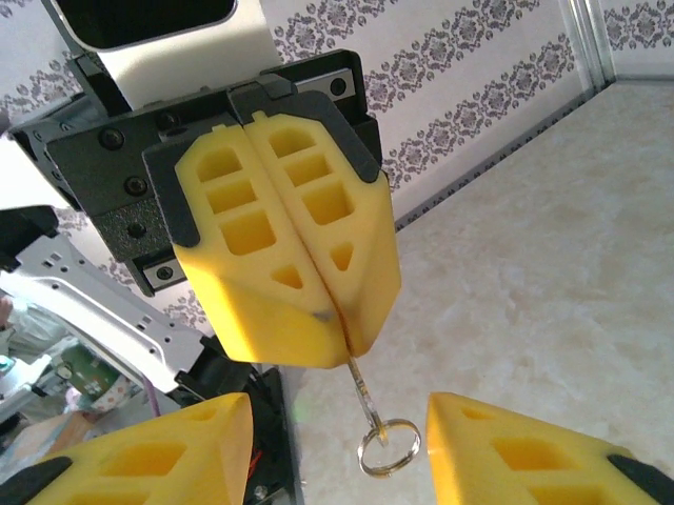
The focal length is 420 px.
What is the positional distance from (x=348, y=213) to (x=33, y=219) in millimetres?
422

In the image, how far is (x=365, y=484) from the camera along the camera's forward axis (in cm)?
39.9

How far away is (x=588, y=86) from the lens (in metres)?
0.767

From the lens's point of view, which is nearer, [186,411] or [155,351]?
[186,411]

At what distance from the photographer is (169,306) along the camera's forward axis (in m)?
0.776

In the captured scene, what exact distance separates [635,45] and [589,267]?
18.50 inches

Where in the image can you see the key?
[359, 381]

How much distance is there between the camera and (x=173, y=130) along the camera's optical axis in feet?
0.404

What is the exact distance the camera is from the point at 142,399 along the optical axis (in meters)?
0.748

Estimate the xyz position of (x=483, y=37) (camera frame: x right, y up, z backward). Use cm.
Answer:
(25.0, 37.5, -70.1)

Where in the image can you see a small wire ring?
[388,446]

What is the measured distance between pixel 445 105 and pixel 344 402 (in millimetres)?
538

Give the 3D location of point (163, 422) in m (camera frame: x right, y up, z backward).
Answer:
(-0.032, -0.030, -0.075)

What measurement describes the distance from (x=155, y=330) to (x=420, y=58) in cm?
59.2

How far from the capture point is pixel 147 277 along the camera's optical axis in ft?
0.500

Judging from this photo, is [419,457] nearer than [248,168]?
No

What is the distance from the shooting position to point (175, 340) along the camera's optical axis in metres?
0.435

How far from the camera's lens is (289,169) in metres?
0.102

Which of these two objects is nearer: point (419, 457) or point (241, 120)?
point (241, 120)
